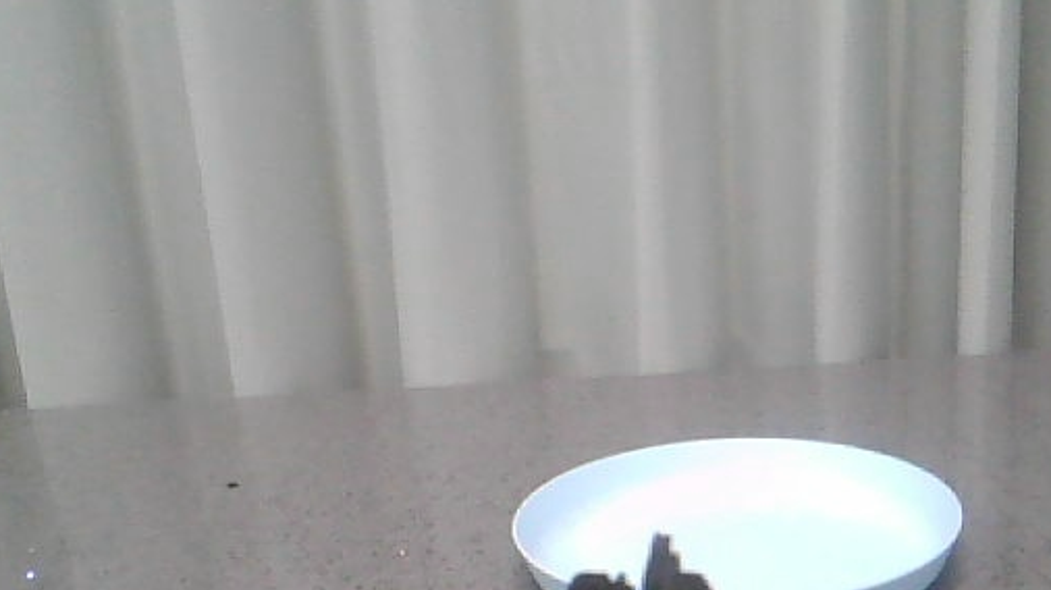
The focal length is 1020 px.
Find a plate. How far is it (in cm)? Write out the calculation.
Position in the image: (815, 537)
Edge pixels: (514, 540), (956, 540)
Apparent span = 956 − 514 = 442 px
True span ≈ 17.5 cm
Distance from the camera = focal length × true span ÷ apparent span = 1020 × 17.5 ÷ 442 = 40.4 cm
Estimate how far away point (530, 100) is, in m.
0.727
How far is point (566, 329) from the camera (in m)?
0.770
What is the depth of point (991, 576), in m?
0.396
